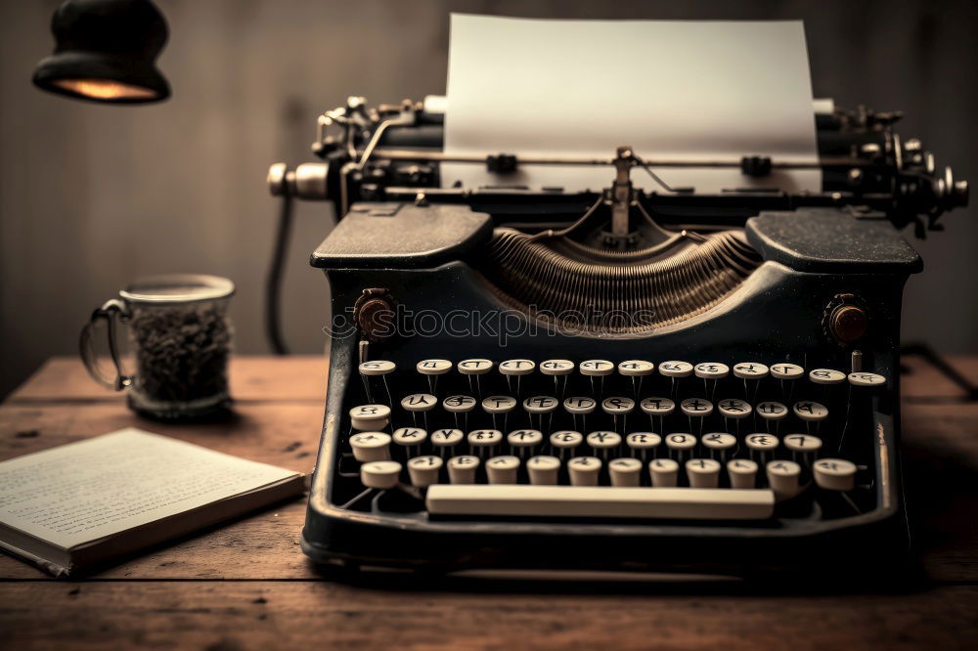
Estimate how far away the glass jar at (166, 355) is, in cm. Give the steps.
Endpoints: (79, 346), (231, 346)
True size ≈ 9.5 cm
Size in pixels = 231 - 79 = 152 px
Focal length ≈ 1730 px
Distance = focal length × true size / size in pixels = 1730 × 9.5 / 152 = 108.1 cm
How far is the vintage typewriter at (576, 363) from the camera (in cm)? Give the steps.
Endpoints: (268, 183), (967, 183)
True size ≈ 37.5 cm
Size in pixels = 967 - 268 = 699 px
Distance = focal length × true size / size in pixels = 1730 × 37.5 / 699 = 92.8 cm
